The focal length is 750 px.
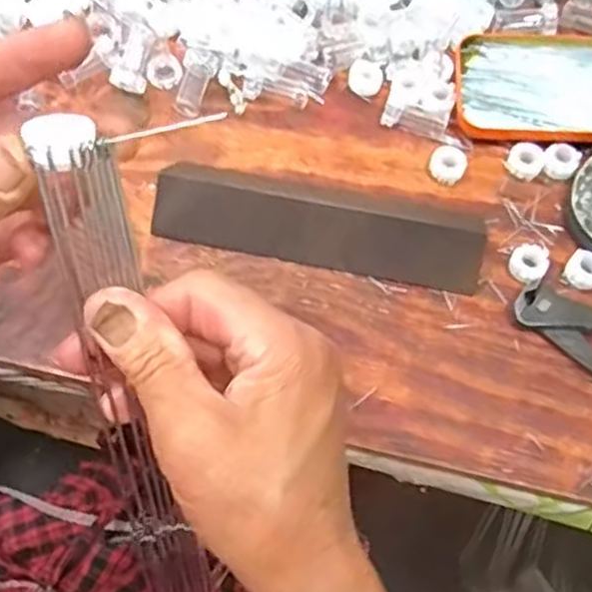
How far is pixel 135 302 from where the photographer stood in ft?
0.848

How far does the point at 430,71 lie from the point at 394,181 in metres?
0.079

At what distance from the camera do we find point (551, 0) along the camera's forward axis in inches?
20.11

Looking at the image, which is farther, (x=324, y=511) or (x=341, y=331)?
(x=341, y=331)

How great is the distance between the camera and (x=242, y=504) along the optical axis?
23.7 centimetres

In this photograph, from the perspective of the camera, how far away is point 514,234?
0.451 metres

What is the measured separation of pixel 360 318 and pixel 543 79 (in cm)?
20.7

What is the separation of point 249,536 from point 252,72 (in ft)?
1.126

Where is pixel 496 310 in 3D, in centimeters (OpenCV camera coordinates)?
(11.7, 0.9, 43.2)

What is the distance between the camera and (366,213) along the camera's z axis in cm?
43.2

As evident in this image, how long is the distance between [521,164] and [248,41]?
0.648 feet

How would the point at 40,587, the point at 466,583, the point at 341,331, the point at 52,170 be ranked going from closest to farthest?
the point at 52,170 → the point at 341,331 → the point at 40,587 → the point at 466,583

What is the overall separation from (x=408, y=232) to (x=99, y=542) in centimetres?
28.9

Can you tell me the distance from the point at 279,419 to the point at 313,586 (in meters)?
0.055

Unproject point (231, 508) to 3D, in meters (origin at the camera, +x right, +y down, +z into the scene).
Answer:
(-0.021, 0.068, 0.237)

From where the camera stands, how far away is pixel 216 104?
49.3cm

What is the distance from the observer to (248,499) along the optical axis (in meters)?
0.237

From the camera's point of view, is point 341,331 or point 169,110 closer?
point 341,331

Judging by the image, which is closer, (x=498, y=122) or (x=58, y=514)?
(x=498, y=122)

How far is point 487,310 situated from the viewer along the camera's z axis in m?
0.431

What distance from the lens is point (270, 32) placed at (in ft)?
1.661

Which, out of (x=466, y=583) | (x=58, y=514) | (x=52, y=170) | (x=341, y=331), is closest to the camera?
(x=52, y=170)

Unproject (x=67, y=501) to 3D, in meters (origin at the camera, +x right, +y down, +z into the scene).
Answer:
(-0.168, 0.151, 0.550)
